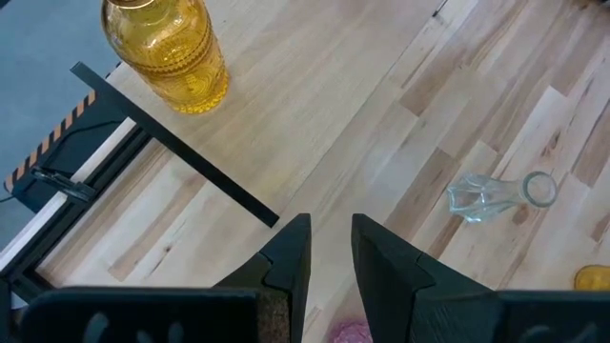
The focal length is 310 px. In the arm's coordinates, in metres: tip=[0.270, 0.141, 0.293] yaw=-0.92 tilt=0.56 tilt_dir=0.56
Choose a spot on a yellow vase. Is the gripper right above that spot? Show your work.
Yellow vase: at (159, 33)
Where the gripper would land: (303, 236)
Offset right in the image ≈ -0.095 m
Offset up in the image ≈ 0.115 m
Image right, in the arm's axes = (cos(yaw), sin(yaw)) = (cos(-0.92), sin(-0.92)) = (0.606, -0.796)
Image up, in the arm's axes = (-sin(yaw), cos(yaw)) = (0.796, 0.606)
Move = offset right × image right + offset up × image up = -0.095 × (0.606, -0.796) + 0.115 × (0.796, 0.606) = (0.034, 0.145) m
Target = tip + move = (0.270, 0.141) + (0.034, 0.145) = (0.304, 0.286) m
Length of the move = √(0.034² + 0.145²) = 0.149 m
Lined up (within 0.02 m)? 0.149 ≥ 0.02, so no
